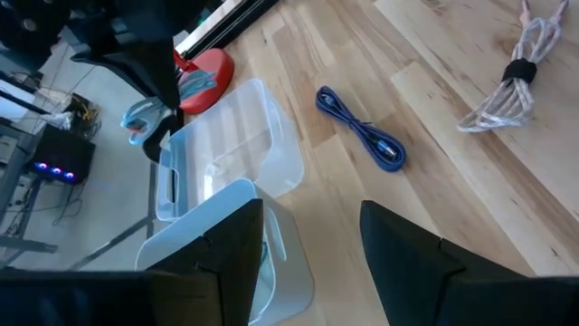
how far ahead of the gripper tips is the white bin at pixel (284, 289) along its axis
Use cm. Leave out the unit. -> 10.6
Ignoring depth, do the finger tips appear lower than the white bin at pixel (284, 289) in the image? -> no
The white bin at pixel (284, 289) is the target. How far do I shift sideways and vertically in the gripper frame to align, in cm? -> left by 1.7, down by 13.2
